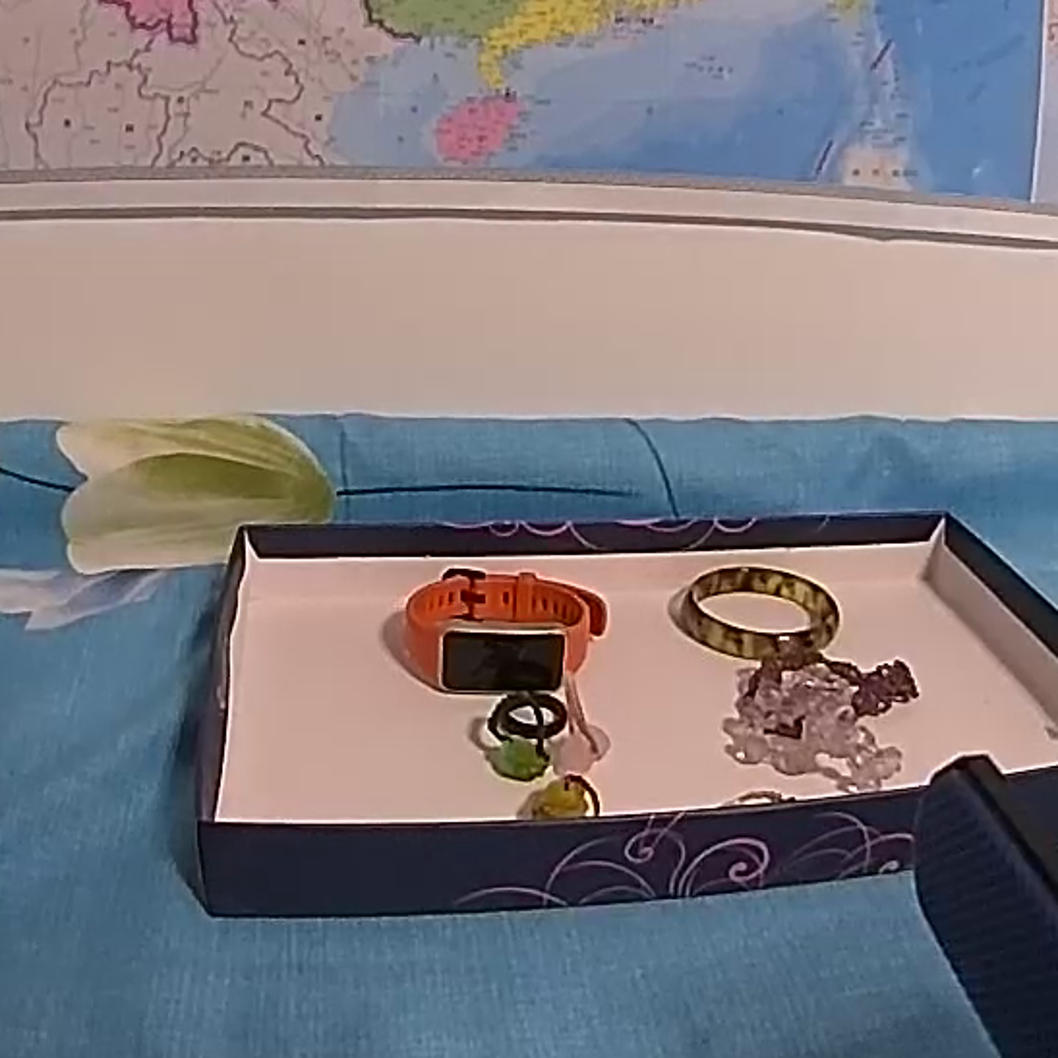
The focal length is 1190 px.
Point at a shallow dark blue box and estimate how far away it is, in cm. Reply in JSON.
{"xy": [322, 863], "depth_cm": 28.4}
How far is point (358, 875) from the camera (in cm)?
28.7
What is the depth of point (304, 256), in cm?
51.4
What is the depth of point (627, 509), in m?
0.525
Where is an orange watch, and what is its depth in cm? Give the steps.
Location: (482, 627)
Edges: (405, 626), (592, 640)
Size in the image = √((592 − 405)² + (640 − 626)²) = 188 px
Actual size ≈ 6.4 cm
Depth = focal length × actual size ÷ size in the image = 1190 × 6.4 ÷ 188 = 40.5 cm
